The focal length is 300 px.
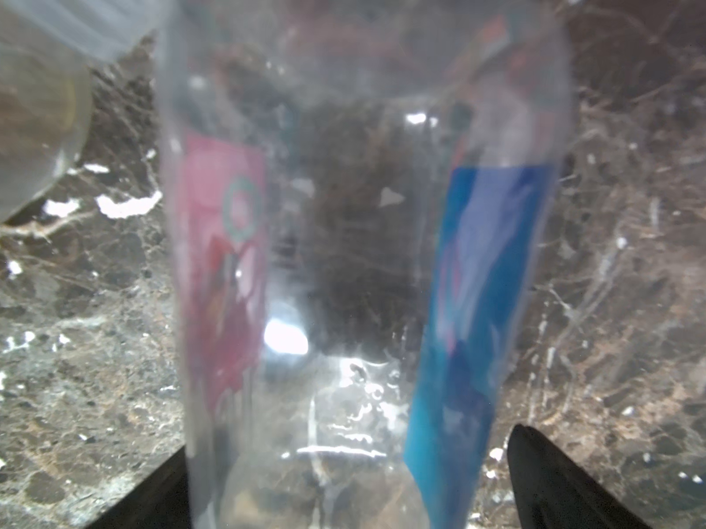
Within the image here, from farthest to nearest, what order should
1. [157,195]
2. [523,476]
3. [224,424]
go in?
[224,424]
[157,195]
[523,476]

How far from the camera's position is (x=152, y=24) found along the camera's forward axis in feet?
0.293

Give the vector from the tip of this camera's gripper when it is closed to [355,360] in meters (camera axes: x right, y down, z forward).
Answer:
(-0.002, -0.018, 0.021)

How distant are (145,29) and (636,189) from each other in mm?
159

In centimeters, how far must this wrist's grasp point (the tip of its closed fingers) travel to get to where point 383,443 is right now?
3.7

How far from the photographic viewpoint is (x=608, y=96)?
0.090m

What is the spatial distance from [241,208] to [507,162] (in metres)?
0.088

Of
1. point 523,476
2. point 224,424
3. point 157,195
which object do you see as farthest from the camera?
point 224,424

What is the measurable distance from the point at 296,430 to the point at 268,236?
0.076 meters

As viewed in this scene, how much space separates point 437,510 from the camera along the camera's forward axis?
132 millimetres

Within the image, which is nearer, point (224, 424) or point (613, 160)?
point (613, 160)

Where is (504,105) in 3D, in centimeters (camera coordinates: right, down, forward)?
(4.7, -4.6, 9.1)

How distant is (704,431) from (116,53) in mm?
253

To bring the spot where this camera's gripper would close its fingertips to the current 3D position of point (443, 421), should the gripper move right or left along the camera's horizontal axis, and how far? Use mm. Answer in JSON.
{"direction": "right", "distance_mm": 34}

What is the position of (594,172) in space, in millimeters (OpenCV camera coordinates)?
(80, -28, 95)

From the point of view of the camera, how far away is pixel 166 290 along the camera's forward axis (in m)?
0.109

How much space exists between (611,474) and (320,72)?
192mm

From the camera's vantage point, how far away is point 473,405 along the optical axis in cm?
11.8

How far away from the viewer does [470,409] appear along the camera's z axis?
0.118 m

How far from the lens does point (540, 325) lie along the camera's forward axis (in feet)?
0.356

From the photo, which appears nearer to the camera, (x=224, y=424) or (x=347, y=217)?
(x=347, y=217)

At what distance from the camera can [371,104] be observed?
0.092m

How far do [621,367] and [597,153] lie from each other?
79 millimetres

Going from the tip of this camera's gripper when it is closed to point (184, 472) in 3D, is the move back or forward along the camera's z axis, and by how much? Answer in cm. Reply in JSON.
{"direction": "back", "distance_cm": 1.9}

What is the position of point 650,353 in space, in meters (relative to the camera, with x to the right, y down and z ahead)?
(0.117, 0.033, 0.110)

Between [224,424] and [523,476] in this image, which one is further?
[224,424]

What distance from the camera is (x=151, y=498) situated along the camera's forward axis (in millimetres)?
66
